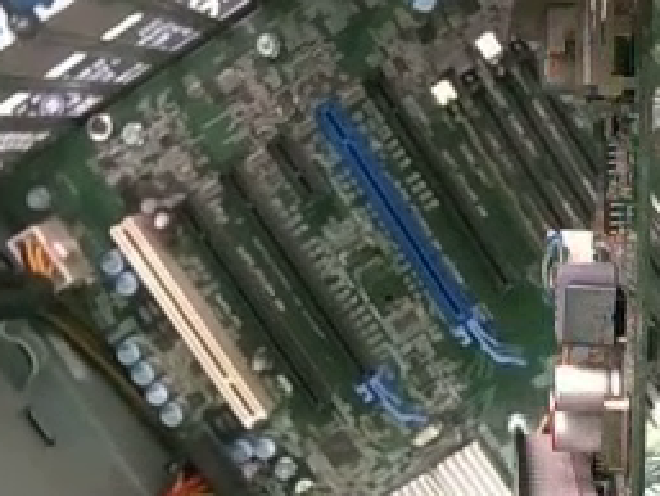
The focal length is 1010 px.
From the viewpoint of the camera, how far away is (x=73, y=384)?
0.373 metres

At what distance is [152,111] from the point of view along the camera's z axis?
0.381 metres

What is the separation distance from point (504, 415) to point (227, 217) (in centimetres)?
12.5

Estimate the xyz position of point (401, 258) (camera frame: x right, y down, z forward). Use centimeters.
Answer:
(2.7, 0.4, 37.0)

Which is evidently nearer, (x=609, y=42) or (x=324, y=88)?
(x=609, y=42)

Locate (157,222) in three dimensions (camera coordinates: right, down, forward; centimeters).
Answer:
(-5.9, -0.9, 37.2)

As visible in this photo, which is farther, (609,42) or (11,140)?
(11,140)

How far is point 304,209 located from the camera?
37.5cm

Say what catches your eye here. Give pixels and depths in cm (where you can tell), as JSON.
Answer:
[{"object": "motherboard", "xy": [345, 222], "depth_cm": 37.3}, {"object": "gpu", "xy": [586, 379]}]

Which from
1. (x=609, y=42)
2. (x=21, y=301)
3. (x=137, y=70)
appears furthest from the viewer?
(x=137, y=70)

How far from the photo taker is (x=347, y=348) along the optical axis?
14.62 inches

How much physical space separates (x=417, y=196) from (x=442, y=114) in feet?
0.102

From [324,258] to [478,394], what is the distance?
2.98 inches

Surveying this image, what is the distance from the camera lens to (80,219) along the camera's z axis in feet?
1.276

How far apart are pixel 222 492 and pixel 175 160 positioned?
120 millimetres

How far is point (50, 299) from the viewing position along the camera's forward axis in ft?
1.147

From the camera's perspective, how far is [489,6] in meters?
0.357

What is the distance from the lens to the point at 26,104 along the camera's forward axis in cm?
32.5
